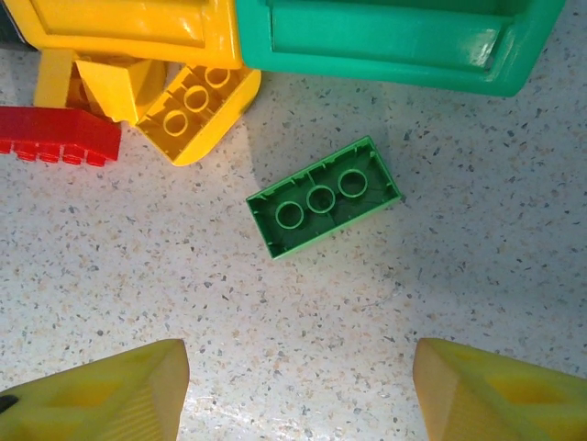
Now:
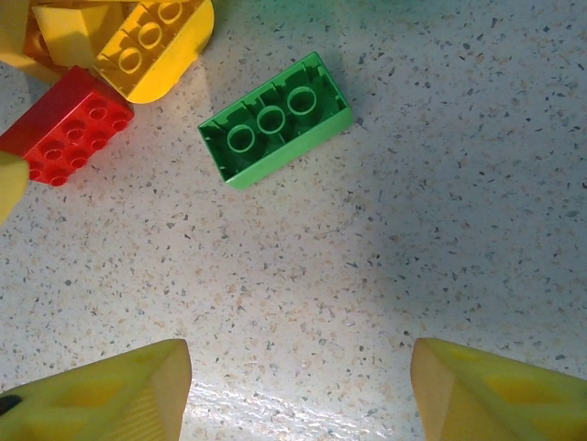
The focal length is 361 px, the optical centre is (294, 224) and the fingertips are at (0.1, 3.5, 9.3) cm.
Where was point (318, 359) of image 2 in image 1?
[353, 427]
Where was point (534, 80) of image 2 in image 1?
[574, 173]
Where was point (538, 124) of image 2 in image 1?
[576, 217]
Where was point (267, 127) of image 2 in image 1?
[316, 206]
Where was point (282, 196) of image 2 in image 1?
[323, 265]
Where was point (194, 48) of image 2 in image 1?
[239, 109]
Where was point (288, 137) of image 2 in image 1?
[337, 218]
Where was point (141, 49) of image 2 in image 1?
[187, 112]
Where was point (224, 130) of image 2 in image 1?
[270, 200]
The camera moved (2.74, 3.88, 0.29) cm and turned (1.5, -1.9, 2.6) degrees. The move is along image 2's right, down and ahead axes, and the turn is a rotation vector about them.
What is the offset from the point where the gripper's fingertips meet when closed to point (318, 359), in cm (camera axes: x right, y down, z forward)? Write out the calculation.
Same point in image 1: (353, 427)
Lens distortion: small
Without the rotation = (353, 427) rotated by (-1.5, 1.9, -2.6) degrees = (376, 438)
Disparity in y = 438 - 359 = 79 px
Pixels from centre = 438 - 224 = 214 px
Depth = (focal length * move down - pixels from centre * move ahead) / disparity = (361 * 3.88 - 214 * 0.29) / 79 = (1400.68 - 62.06) / 79 = 1338.62 / 79 = 16.9 cm
Right of the camera = (x - centre x) * depth / focal length = (318 - 294) * 16.9 / 361 = 1.1 cm
Down from the camera = (y - centre y) * depth / focal length = (359 - 224) * 16.9 / 361 = 6.3 cm
From the fingertips = (right, down, depth) - fingertips = (1.1, 6.3, 16.9) - (0.1, 3.5, 9.3) = (1.0, 2.8, 7.6) cm
Is that point where the fingertips would close? no
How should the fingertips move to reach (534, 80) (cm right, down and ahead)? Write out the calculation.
Same point in image 1: (574, 173)
Lens distortion: small
Without the rotation = (574, 173) rotated by (-1.5, 1.9, -2.6) degrees = (590, 168)
Disparity in y = 168 - 80 = 88 px
Pixels from centre = 168 - 224 = -56 px
Depth = (focal length * move down - pixels from centre * move ahead) / disparity = (361 * 3.88 - (-56) * 0.29) / 88 = (1400.68 - (-16.24)) / 88 = 1416.92 / 88 = 16.1 cm
Right of the camera: about 10.9 cm
Down from the camera: about -6.5 cm
From the fingertips = (right, down, depth) - fingertips = (10.9, -6.5, 16.1) - (0.1, 3.5, 9.3) = (10.8, -10.0, 6.8) cm
Is that point where the fingertips would close? no
